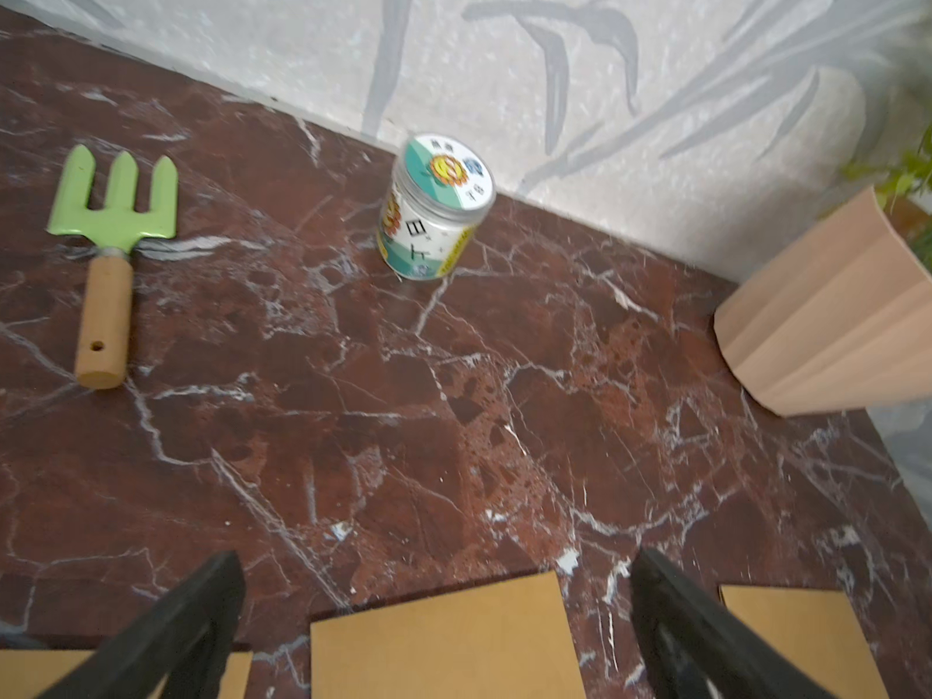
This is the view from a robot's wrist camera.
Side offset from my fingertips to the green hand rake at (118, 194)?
230 millimetres to the left
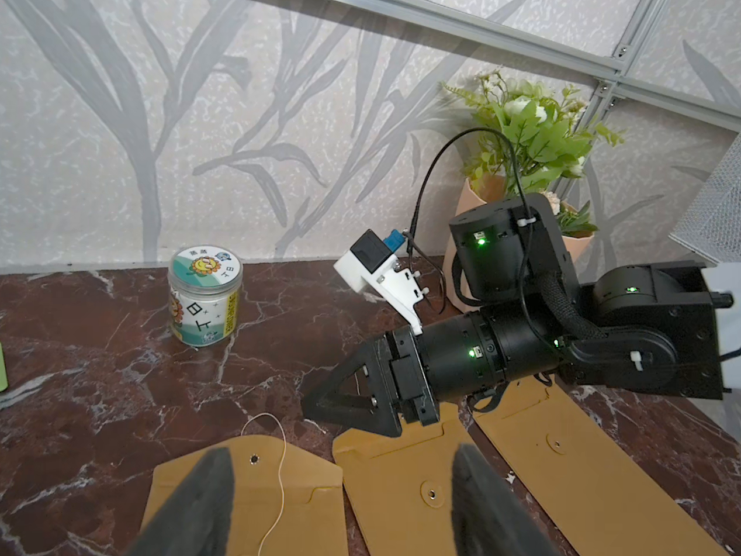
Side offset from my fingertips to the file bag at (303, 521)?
33 millimetres to the left
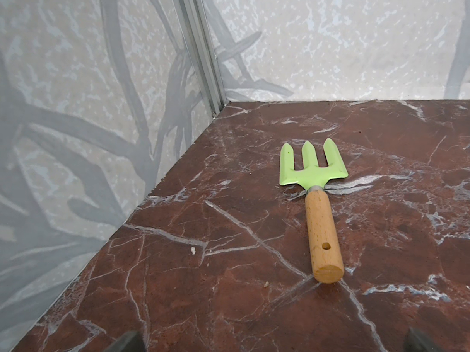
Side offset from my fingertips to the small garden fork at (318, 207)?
40 millimetres to the right
